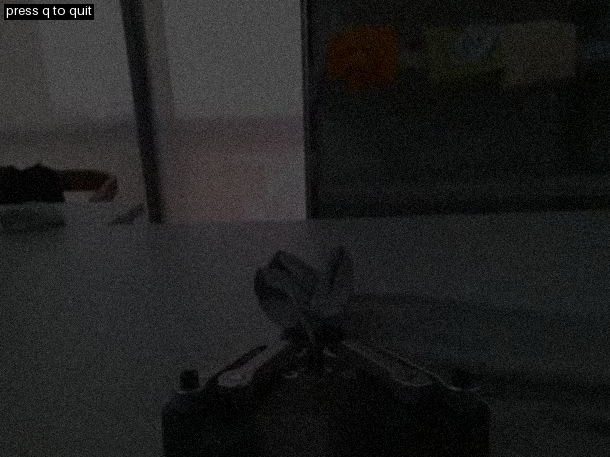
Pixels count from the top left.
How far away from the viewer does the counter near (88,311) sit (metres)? 0.37 m
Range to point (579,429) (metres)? 0.22 m
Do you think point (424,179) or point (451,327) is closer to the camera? point (451,327)
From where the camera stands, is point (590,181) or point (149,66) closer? point (590,181)
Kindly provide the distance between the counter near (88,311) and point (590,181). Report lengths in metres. 1.33 m
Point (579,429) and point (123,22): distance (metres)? 1.87 m
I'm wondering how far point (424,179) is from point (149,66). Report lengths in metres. 1.19 m
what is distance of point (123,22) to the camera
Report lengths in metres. 1.60 m
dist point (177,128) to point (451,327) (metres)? 1.63 m
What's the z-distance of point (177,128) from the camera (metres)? 1.72 m
